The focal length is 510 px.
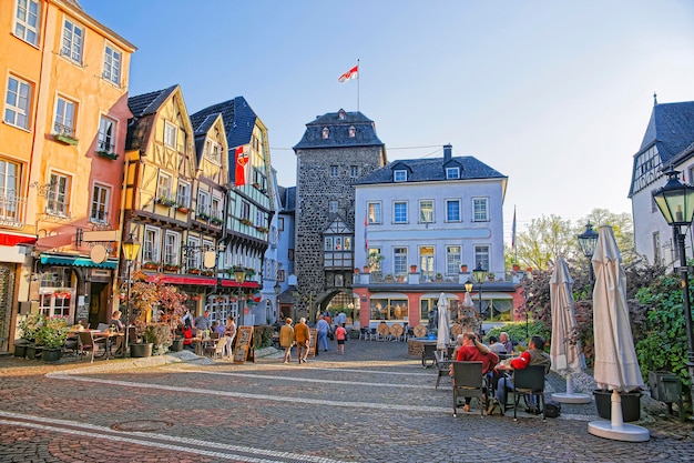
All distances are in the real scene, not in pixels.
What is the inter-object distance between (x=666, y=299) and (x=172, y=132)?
20425mm

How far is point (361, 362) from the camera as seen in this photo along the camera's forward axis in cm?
1797

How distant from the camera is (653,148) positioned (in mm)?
29391

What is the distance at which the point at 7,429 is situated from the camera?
22.5 ft

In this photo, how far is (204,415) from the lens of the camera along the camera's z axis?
811 centimetres

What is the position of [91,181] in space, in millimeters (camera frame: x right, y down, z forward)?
(-9327, -1821, 18594)

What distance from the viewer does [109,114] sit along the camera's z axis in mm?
19453

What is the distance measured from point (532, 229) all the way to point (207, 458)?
46023 mm

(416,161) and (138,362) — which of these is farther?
(416,161)

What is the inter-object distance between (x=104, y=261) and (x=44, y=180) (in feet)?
10.7

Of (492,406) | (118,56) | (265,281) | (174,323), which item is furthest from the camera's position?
(265,281)

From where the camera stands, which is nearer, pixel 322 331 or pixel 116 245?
pixel 116 245

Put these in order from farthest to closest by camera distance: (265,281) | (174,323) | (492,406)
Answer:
1. (265,281)
2. (174,323)
3. (492,406)

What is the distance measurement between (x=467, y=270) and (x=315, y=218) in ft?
48.9

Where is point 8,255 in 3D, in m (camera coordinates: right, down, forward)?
(-9.94, 0.72, 14.95)

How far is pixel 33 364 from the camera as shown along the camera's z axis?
44.2 ft

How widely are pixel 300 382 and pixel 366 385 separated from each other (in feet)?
5.22

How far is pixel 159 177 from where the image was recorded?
2188cm

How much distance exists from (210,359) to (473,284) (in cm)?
2066

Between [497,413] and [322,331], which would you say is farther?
[322,331]

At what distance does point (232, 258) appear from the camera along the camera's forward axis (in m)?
29.9

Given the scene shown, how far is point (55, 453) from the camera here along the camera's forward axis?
589 centimetres

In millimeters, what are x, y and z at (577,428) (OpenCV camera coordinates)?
(3496, 2982, 7742)
